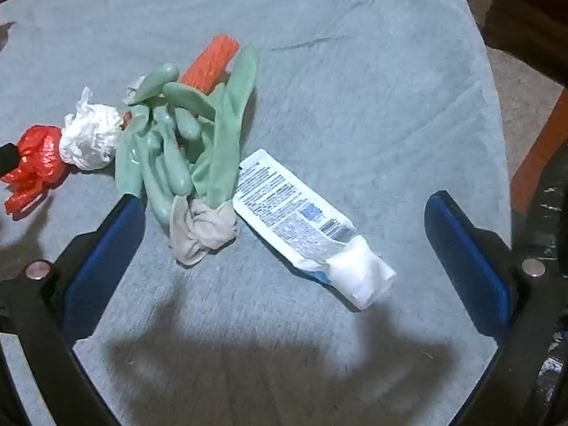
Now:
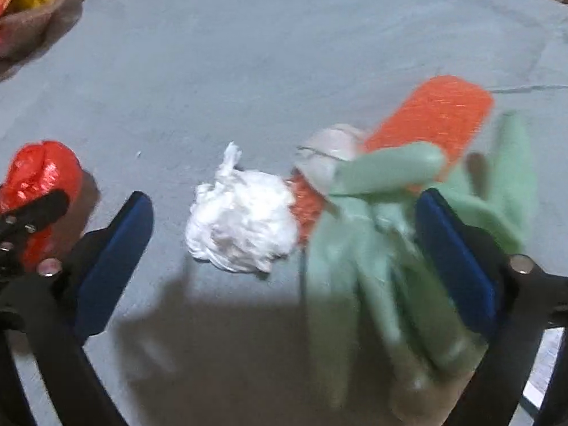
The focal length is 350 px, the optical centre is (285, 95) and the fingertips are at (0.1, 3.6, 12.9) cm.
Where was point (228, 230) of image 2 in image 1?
[84, 137]
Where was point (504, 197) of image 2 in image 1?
[229, 95]
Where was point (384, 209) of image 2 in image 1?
[156, 109]
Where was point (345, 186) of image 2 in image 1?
[137, 100]
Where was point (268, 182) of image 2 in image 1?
[108, 111]
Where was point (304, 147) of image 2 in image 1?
[129, 89]
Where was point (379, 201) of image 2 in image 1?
[155, 105]
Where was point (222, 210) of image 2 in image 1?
[81, 129]
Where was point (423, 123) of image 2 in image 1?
[199, 63]
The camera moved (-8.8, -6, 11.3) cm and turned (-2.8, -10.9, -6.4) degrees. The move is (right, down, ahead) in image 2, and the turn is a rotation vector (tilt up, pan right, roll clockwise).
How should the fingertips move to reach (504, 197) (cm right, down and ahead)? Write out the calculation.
Same point in image 1: (229, 95)
Lens distortion: too large to triangulate
Estimated depth ≈ 12.9 cm
Right of the camera ≈ 9.8 cm
Down from the camera ≈ 4.5 cm
From the fingertips = (right, down, depth) - fingertips = (9.8, 4.5, 12.9) - (0.1, 3.6, 12.9) = (9.7, 0.9, 0.0) cm
Is that point where the fingertips would close? no
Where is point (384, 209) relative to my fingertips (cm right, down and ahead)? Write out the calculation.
Same point in image 1: (156, 109)
Lens distortion: too large to triangulate
Estimated depth ≈ 14.1 cm
Right of the camera ≈ 4.3 cm
Down from the camera ≈ 4.9 cm
From the fingertips = (right, down, depth) - fingertips = (4.3, 4.9, 14.1) - (0.1, 3.6, 12.9) = (4.2, 1.3, 1.2) cm
Is that point where the fingertips would close? maybe
